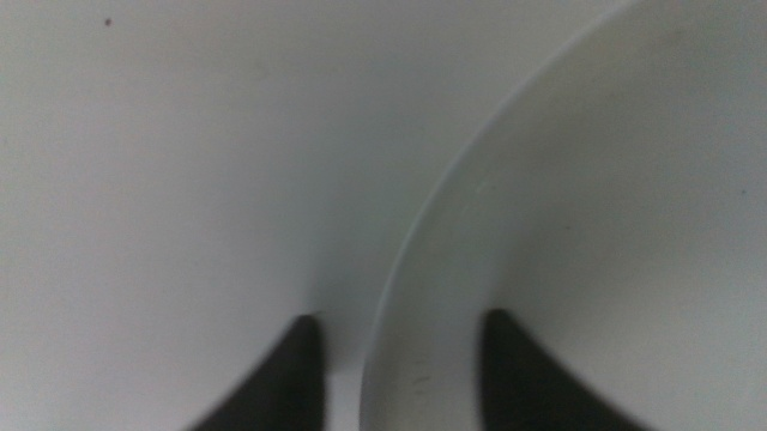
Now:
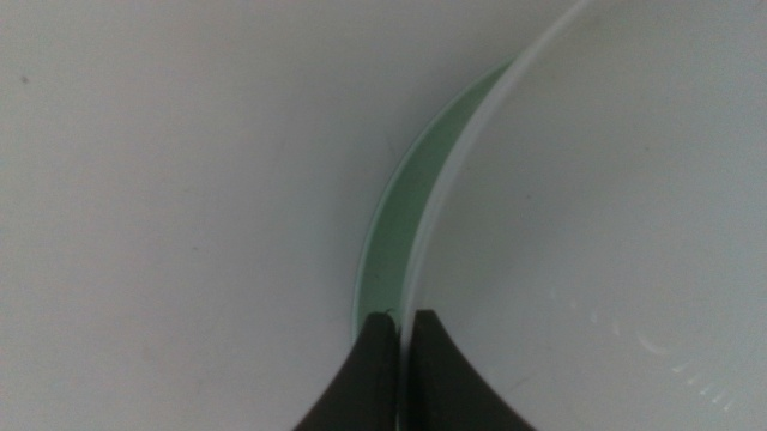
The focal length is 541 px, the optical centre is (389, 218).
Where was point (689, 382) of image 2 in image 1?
out of view
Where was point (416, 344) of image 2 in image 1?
on the gripper
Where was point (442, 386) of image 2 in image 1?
on the gripper
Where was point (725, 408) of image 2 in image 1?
out of view
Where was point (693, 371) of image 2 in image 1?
out of view
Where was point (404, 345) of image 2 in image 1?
on the gripper
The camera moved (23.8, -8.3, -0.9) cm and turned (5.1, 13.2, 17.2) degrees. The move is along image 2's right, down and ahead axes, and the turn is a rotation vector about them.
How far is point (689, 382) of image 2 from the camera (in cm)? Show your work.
Match in image 1: out of view, so can't triangulate
Depth ~ 15.6 cm
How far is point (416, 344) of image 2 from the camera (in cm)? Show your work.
Match in image 1: it moves with the camera, so can't triangulate
Depth ~ 9.9 cm
